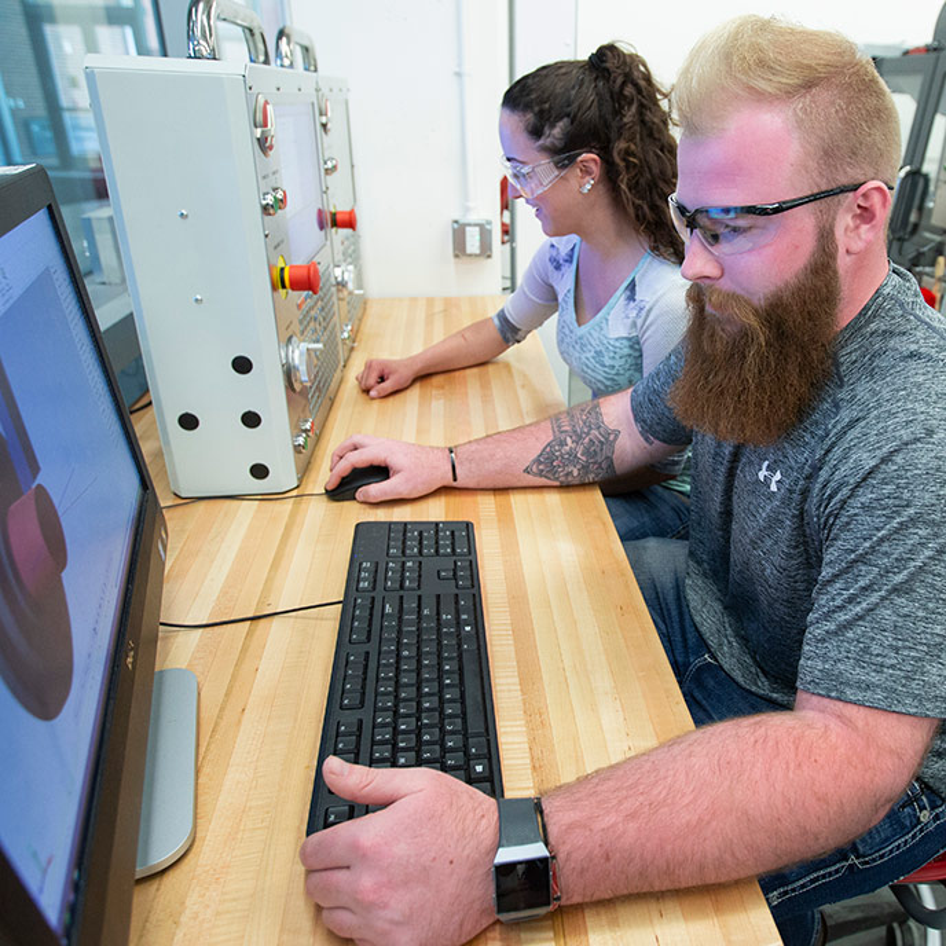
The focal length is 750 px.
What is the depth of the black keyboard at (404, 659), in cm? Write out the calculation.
Endpoints: (469, 523), (309, 835)
Actual size: about 31.3 cm
Size in pixels = sqrt((469 - 309)^2 + (835 - 523)^2) = 351 px
Depth = focal length * actual size / size in pixels = 750 * 31.3 / 351 = 66.9 cm
